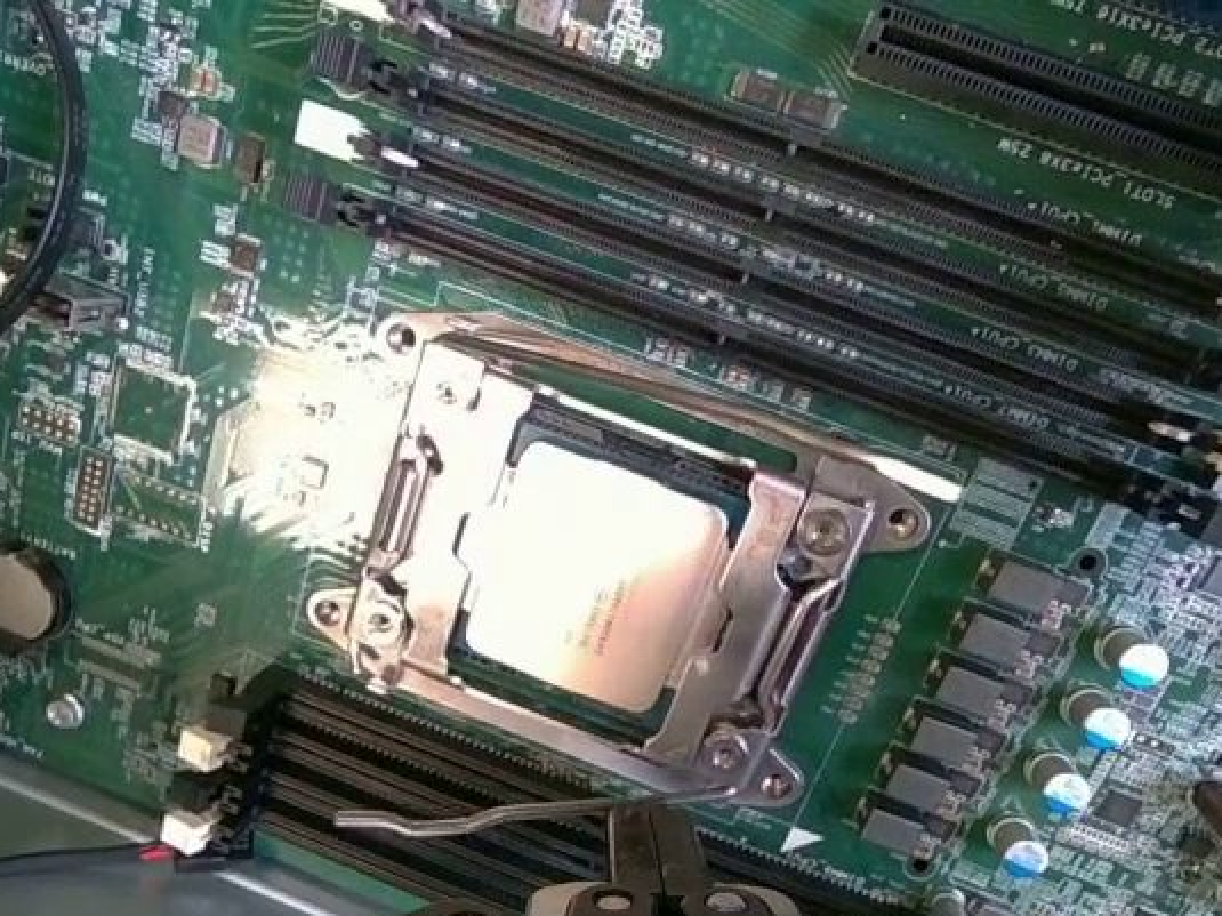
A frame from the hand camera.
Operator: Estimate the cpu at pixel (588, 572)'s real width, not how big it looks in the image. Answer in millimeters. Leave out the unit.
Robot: 43
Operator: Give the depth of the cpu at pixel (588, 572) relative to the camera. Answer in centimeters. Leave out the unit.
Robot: 15.9
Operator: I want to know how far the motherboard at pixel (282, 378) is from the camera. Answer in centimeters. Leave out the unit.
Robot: 16.7
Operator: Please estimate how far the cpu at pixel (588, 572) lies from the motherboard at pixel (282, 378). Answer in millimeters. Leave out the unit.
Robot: 68
